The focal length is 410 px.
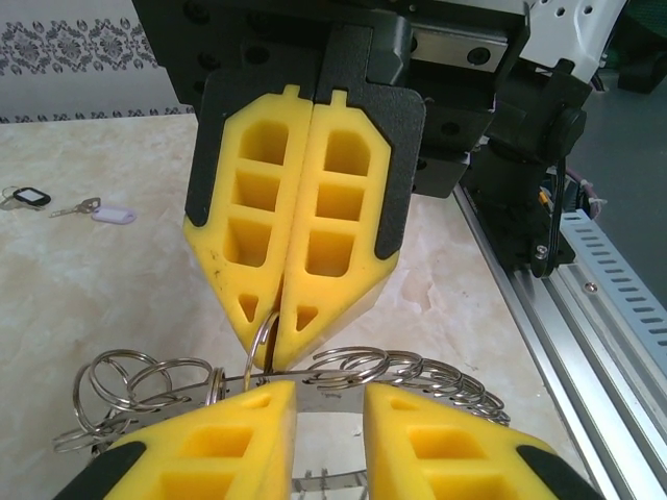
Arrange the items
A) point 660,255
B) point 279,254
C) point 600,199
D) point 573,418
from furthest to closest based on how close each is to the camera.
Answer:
point 600,199 > point 660,255 > point 573,418 > point 279,254

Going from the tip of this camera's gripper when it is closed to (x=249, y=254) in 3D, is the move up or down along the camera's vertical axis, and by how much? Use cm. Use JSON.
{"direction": "up", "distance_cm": 3.4}

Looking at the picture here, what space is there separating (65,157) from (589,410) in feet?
2.015

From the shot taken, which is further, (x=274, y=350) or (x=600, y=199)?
(x=600, y=199)

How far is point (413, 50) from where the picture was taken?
112mm

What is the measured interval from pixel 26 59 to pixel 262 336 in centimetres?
72.7

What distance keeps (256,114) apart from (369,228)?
0.122 feet

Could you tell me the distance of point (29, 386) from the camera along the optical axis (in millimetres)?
304

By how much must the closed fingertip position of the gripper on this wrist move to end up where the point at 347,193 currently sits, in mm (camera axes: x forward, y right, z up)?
(1, 4, 48)

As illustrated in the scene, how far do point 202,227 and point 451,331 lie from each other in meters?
0.282

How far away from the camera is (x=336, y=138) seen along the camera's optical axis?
96mm

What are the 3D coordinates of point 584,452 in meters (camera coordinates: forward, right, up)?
(0.268, 0.171, -0.132)

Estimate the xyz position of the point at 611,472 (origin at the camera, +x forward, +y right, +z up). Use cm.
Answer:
(26.0, 18.3, -14.0)

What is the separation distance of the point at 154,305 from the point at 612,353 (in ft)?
1.237

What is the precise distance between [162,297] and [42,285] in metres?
0.116

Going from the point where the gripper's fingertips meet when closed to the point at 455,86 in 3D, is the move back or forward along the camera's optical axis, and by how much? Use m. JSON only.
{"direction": "forward", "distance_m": 0.029}

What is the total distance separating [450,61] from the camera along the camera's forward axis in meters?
0.113

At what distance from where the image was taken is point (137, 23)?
0.574m

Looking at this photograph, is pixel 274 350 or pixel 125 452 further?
pixel 274 350

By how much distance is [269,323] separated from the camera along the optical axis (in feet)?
0.305

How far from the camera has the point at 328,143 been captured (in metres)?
0.095

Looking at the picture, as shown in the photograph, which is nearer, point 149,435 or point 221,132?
point 149,435

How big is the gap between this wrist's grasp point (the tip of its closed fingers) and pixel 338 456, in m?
0.202

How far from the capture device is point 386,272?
0.093 m

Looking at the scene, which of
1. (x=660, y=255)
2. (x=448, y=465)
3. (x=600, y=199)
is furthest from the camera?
(x=600, y=199)

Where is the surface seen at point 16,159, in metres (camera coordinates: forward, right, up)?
(0.516, -0.395, 0.119)

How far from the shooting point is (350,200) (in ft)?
0.317
